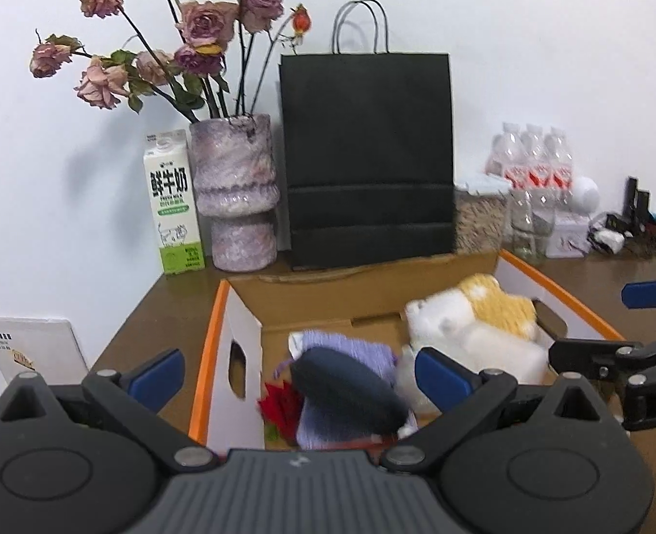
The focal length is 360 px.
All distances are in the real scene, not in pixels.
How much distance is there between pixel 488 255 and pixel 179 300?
41.6cm

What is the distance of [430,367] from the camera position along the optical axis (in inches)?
4.91

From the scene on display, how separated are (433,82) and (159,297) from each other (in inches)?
20.13

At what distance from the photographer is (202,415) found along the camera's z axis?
0.193 m

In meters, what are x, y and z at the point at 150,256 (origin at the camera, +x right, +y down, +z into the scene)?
(-0.356, -0.020, 0.666)

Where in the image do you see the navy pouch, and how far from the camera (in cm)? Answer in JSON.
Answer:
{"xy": [348, 388], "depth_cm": 17.6}

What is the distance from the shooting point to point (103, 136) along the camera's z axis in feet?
1.863

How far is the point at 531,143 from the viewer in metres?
0.585

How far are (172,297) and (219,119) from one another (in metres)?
0.265

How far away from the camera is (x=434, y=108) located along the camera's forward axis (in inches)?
18.76

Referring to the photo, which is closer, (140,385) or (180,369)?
(140,385)

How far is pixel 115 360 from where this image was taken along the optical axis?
1.148 feet

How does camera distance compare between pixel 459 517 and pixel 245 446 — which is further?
pixel 245 446

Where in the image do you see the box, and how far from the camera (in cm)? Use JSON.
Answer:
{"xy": [227, 320], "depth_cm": 31.3}

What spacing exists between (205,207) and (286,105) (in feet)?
0.637

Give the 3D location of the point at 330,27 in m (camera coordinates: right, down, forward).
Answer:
(0.012, -0.405, 0.522)

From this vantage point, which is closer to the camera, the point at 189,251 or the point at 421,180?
the point at 421,180

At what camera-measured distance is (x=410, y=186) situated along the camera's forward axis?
0.526 m

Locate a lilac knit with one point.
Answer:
(353, 354)

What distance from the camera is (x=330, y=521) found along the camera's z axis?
4.4 centimetres
